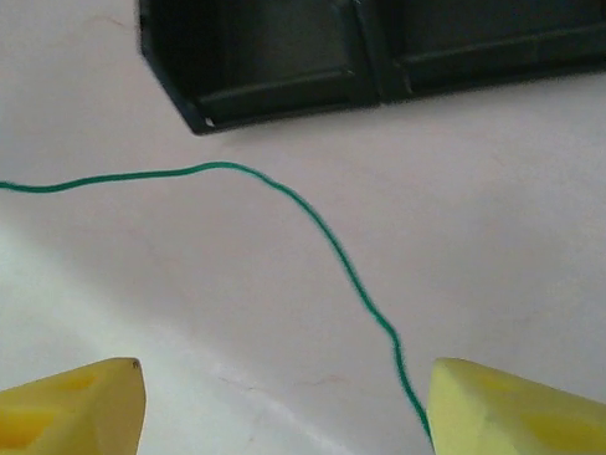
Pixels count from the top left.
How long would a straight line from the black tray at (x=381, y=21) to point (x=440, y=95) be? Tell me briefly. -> Measured in 3D, the distance from the black tray at (x=381, y=21) to point (x=440, y=95) is 0.052 metres.
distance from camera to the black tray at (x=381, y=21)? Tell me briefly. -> In camera coordinates, the black tray at (x=381, y=21) has a depth of 0.226 metres.
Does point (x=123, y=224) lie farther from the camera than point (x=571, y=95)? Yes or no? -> Yes
